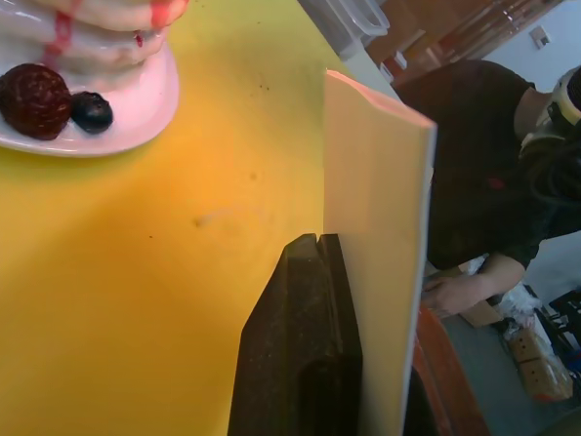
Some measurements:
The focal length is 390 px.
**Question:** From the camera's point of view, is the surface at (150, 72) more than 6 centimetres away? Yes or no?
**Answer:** Yes

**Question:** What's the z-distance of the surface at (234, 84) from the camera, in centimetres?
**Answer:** 22 centimetres

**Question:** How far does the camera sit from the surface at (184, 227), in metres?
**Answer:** 0.14 metres

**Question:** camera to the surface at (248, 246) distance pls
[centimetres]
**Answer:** 16 centimetres

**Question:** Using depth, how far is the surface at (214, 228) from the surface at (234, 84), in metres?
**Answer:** 0.10 metres

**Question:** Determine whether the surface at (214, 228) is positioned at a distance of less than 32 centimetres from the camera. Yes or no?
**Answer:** Yes

